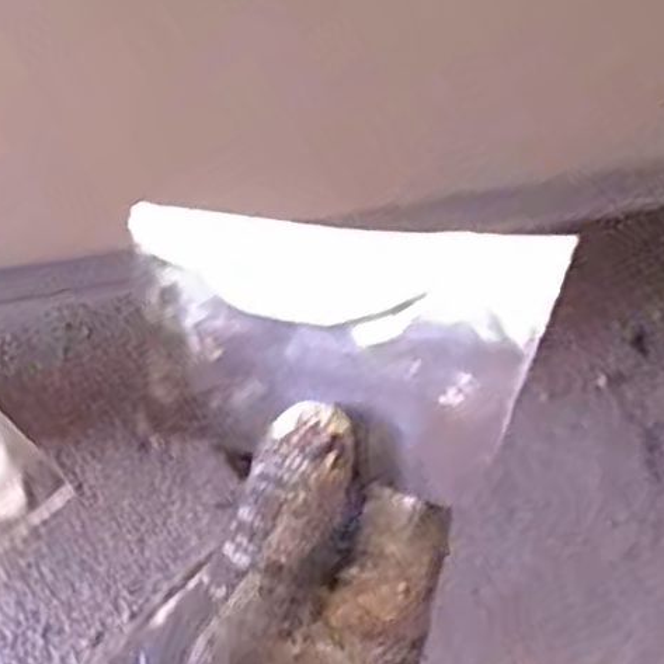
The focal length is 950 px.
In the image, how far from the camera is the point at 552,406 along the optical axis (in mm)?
1321

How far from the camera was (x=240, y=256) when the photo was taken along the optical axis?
0.882 ft

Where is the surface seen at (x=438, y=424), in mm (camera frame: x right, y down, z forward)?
(27, 23, 243)

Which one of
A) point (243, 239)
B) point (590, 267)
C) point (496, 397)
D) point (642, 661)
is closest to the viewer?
point (496, 397)

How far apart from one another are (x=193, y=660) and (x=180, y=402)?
78mm

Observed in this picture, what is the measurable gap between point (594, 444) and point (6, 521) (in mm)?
1130

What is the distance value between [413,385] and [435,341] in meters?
0.013

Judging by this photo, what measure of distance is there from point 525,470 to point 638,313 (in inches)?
10.34

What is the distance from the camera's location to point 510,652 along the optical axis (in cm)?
119.6

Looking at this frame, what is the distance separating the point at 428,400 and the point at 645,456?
44.25 inches

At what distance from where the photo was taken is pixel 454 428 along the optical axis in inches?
9.49

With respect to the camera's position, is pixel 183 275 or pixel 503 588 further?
pixel 503 588

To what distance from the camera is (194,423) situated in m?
0.284

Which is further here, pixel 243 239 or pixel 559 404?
pixel 559 404

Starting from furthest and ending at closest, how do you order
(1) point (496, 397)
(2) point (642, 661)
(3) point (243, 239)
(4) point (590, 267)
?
1. (4) point (590, 267)
2. (2) point (642, 661)
3. (3) point (243, 239)
4. (1) point (496, 397)

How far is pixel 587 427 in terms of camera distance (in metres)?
1.310

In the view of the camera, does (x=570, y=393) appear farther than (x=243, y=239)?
Yes

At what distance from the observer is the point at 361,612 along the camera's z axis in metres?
0.257

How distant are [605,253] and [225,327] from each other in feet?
3.688

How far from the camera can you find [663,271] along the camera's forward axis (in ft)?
4.316

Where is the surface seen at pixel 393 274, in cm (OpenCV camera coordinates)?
(1.6, -1.5, 24.5)

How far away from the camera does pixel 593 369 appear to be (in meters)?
1.317

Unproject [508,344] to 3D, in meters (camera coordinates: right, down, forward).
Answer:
(0.042, 0.003, 0.232)
